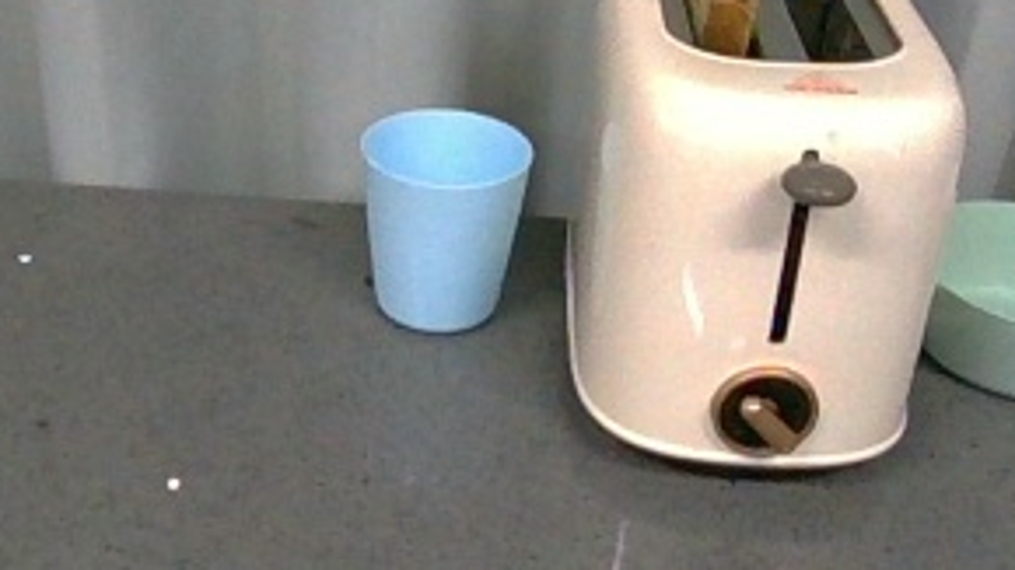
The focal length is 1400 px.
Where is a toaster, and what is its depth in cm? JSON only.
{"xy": [757, 236], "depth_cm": 50.0}
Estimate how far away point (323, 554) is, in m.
0.52
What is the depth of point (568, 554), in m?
0.53
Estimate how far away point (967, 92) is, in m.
0.70
